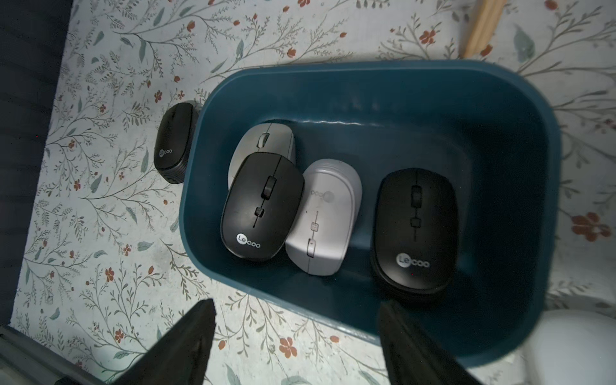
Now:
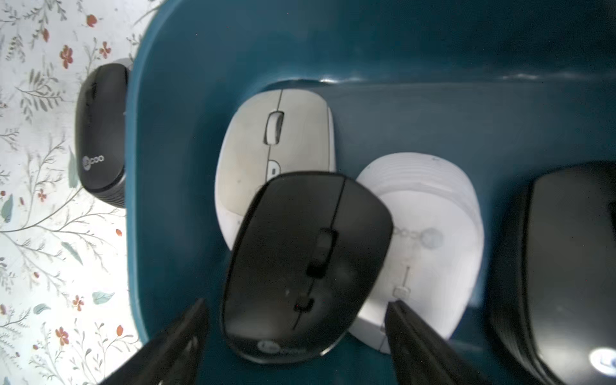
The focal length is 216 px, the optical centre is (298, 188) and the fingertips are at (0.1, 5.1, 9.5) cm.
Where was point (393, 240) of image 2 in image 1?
[310, 196]
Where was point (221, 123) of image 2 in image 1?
[237, 137]
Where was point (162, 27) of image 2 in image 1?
[220, 89]
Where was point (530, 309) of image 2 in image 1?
[375, 236]
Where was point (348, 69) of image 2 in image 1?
[305, 116]
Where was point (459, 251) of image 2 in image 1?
[342, 204]
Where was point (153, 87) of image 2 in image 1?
[210, 116]
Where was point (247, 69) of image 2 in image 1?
[254, 112]
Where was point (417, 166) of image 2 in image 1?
[328, 163]
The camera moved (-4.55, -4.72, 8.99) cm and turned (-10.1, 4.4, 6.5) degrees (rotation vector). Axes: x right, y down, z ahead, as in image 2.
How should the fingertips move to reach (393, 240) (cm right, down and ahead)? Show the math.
In image 1: (310, 196)
Lens distortion: small
With the camera's turn undone = (310, 196) rotated by (10.1, -4.4, -6.5) degrees = (292, 157)
Disparity in x = 292 − 393 = -101 px
Pixels from centre = 292 − 298 = -6 px
Depth = (focal length × move right − pixels from centre × move ahead) ÷ disparity = (216 × (-4.55) − (-6) × 8.99) ÷ (-101) = (-982.8 − (-53.94)) ÷ (-101) = -928.86 ÷ (-101) = 9.2 cm
Right of the camera = (x − centre x) × depth ÷ focal length = (393 − 298) × 9.2 ÷ 216 = 4.0 cm
Down from the camera = (y − centre y) × depth ÷ focal length = (240 − 188) × 9.2 ÷ 216 = 2.2 cm
Offset = (right, down, depth) − fingertips = (4.0, 2.2, 9.2) − (0.1, 5.1, 9.5) = (3.9, -2.9, -0.3) cm
Between the fingers? no
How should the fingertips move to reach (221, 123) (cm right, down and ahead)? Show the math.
In image 1: (237, 137)
Lens distortion: small
With the camera's turn undone = (237, 137) rotated by (10.1, -4.4, -6.5) degrees = (206, 102)
Disparity in y = 102 − 123 = -21 px
Pixels from centre = 102 − 188 = -86 px
Depth = (focal length × move down − pixels from centre × move ahead) ÷ disparity = (216 × (-4.72) − (-86) × 8.99) ÷ (-21) = (-1019.52 − (-773.14)) ÷ (-21) = -246.38 ÷ (-21) = 11.7 cm
Right of the camera ≈ -4.2 cm
Down from the camera ≈ -3.3 cm
Offset = (right, down, depth) − fingertips = (-4.2, -3.3, 11.7) − (0.1, 5.1, 9.5) = (-4.3, -8.4, 2.2) cm
Between the fingers? no
